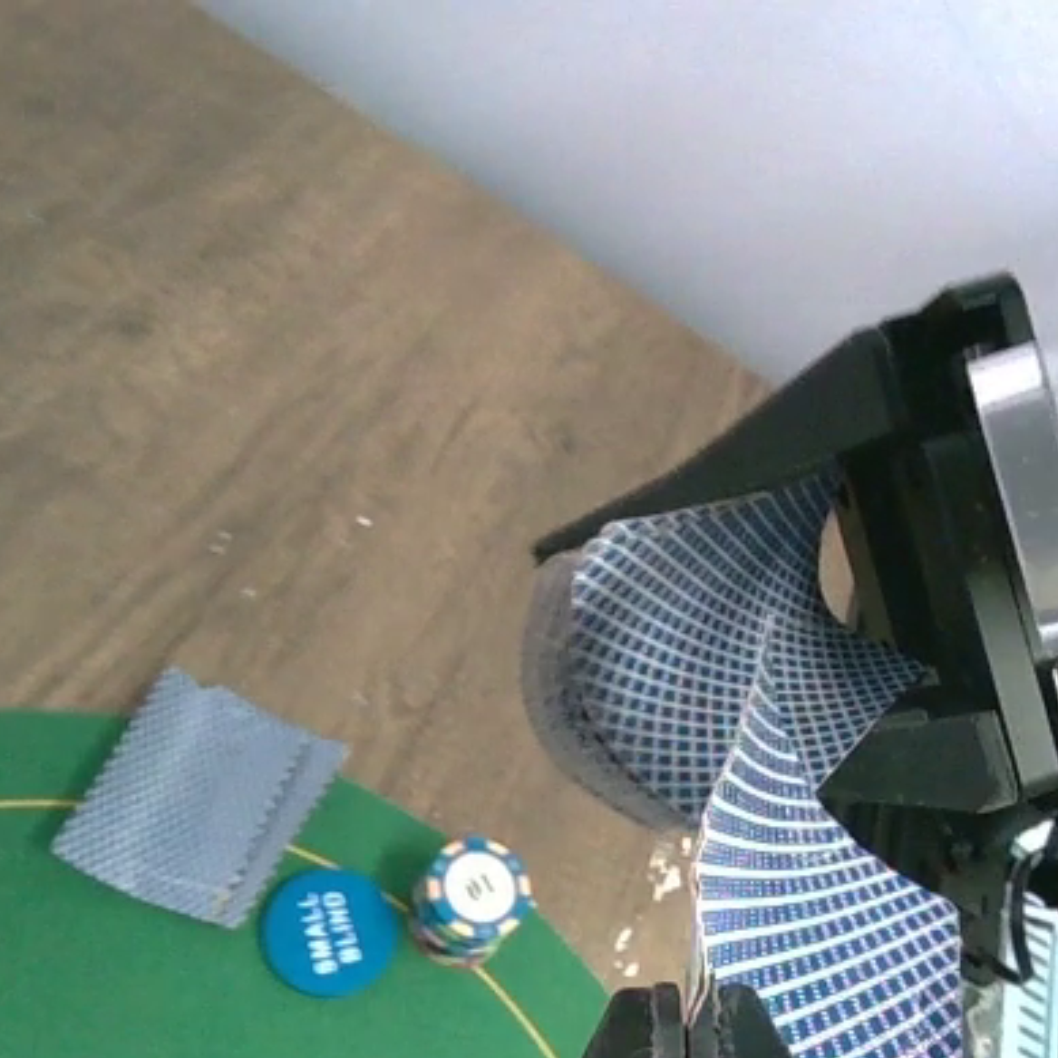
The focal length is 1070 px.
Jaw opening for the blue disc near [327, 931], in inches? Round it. About 2 inches
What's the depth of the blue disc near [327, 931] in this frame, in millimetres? About 399 millimetres
